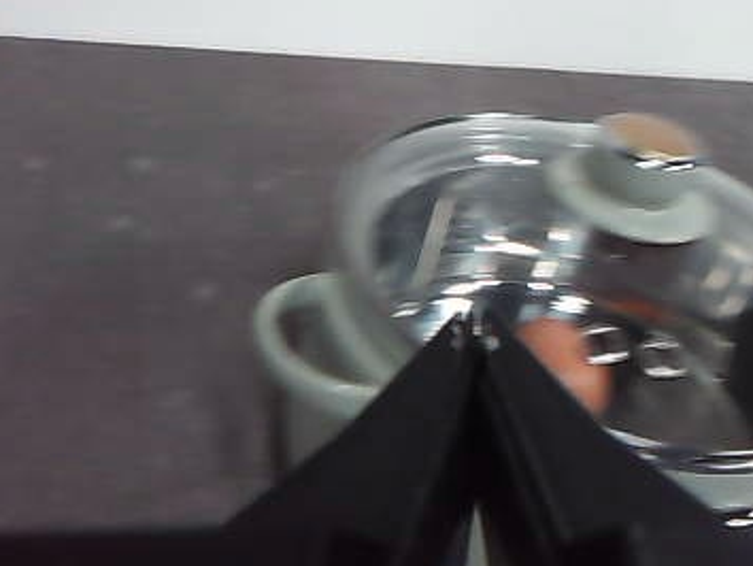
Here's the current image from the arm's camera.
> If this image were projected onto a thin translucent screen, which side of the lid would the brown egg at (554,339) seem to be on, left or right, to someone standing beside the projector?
left
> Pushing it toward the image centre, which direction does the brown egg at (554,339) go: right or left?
left
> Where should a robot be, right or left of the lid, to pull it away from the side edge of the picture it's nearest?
left
